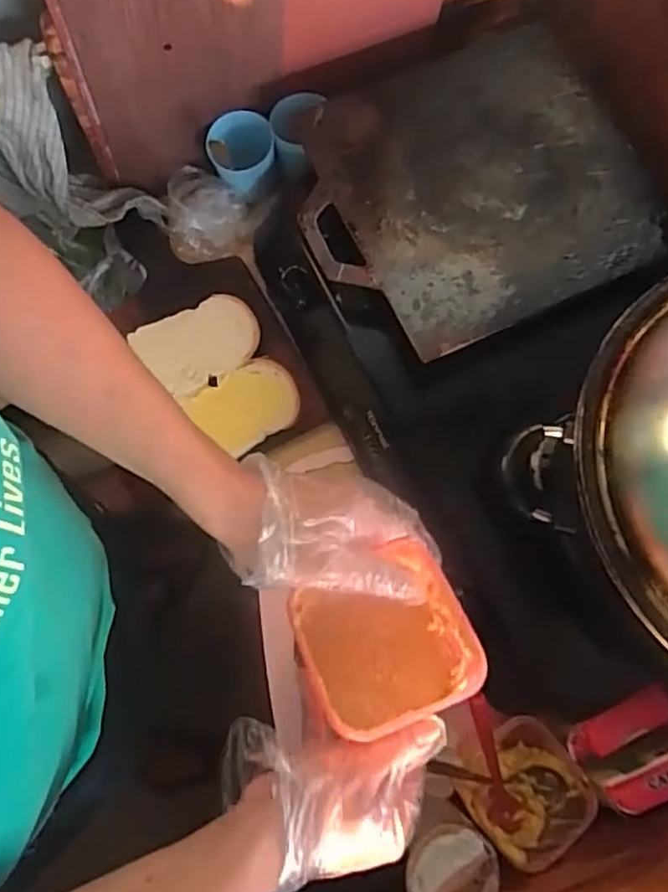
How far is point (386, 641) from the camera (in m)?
0.383
